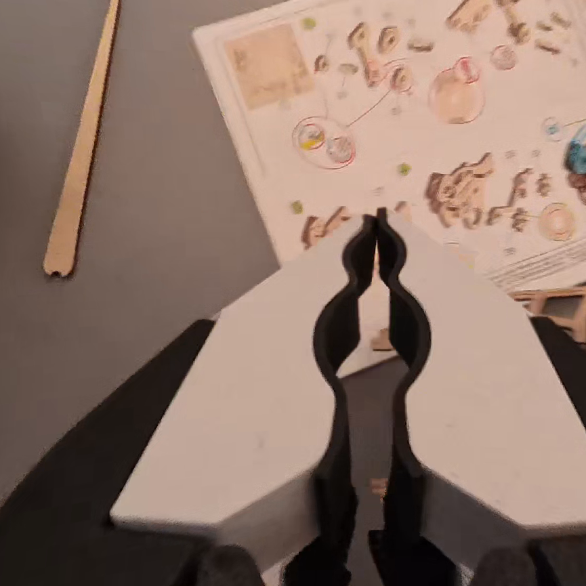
In the real scene, the thin wooden stick seen at (81, 134) and the surface at (24, 297) are separated by 0.06 m, point to point.
Seen from the camera, the thin wooden stick seen at (81, 134) lies further off than the surface at (532, 456) by about 0.13 m.
The camera is separated from the surface at (456, 530) by 0.07 m.
When the surface at (362, 440) and the surface at (491, 477) are compared by camera distance, the farther is the surface at (362, 440).
